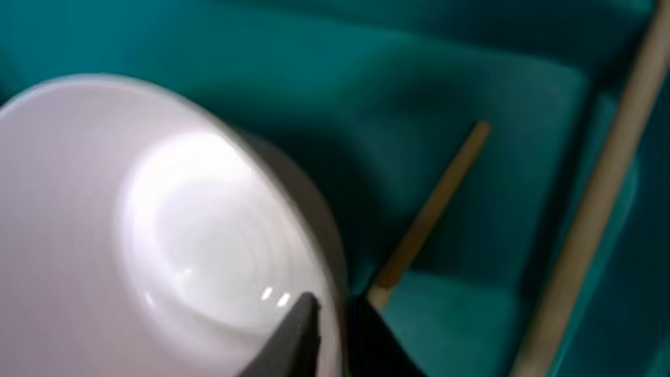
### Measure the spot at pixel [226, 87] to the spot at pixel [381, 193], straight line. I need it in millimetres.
63 mm

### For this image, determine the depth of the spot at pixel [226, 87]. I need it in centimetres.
11.5 cm

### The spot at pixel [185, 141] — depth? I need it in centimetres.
11.8 cm

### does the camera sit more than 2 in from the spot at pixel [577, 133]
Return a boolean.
True

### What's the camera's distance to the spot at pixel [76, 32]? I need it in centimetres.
13.0 cm

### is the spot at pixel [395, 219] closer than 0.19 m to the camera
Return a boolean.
True

